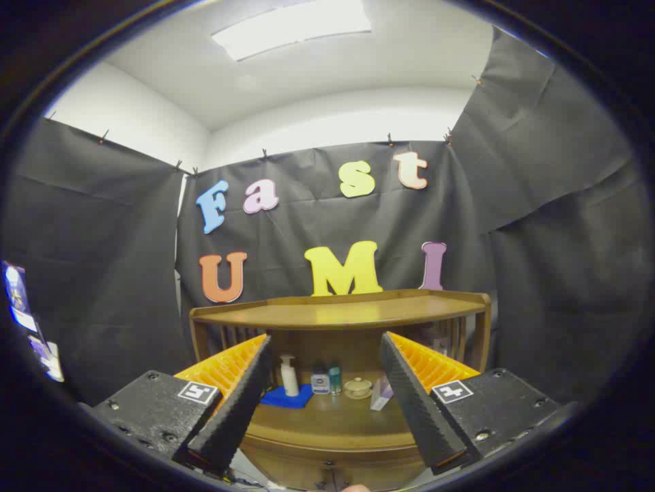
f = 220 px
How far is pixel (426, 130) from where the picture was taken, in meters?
1.292 meters
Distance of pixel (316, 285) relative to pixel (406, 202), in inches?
26.8 inches
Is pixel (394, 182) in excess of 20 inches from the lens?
Yep
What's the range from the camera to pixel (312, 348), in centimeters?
63.5 centimeters
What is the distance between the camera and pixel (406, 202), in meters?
1.097 meters
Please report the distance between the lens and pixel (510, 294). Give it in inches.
28.5 inches
